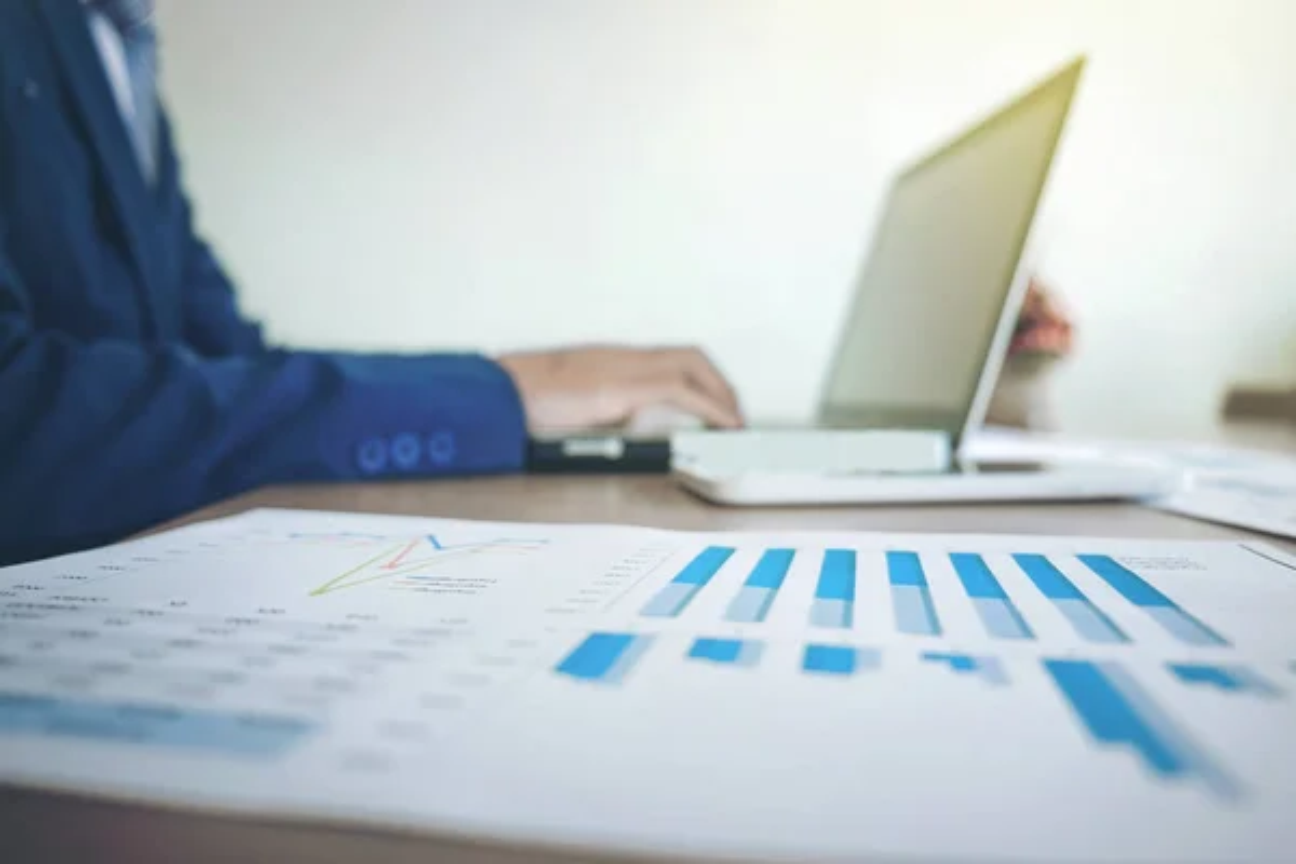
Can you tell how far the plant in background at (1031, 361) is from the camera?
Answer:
87.6 cm.
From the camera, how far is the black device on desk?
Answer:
It's roughly 59.5 cm from the lens.
